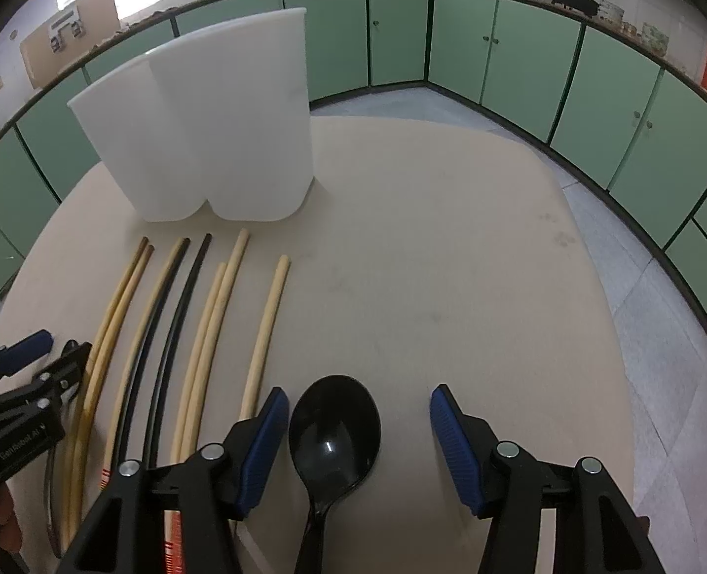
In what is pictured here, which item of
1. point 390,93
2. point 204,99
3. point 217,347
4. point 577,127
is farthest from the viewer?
point 390,93

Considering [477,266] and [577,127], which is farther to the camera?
[577,127]

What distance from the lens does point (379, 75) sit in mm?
1475

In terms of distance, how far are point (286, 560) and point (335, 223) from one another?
178 mm

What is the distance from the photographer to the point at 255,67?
0.320ft

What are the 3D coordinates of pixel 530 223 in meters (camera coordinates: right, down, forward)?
(0.119, -0.046, 0.178)

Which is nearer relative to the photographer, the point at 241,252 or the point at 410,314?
the point at 410,314

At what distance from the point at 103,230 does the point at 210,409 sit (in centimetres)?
21.6

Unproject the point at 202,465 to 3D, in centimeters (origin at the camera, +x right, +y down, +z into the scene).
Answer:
(-4.1, 4.6, 6.3)

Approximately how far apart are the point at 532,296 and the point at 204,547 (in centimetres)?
17.5

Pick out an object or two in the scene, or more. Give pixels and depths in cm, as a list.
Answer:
- black plastic spoon (335, 437): 9.4 cm

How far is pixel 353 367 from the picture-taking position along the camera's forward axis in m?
0.129

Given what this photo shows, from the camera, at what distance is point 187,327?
14.4cm

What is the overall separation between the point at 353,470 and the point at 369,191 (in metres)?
0.167

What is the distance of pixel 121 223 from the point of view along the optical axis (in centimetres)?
20.6

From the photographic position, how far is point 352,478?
3.53 inches

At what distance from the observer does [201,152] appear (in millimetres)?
136

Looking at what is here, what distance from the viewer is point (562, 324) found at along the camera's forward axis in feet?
0.442
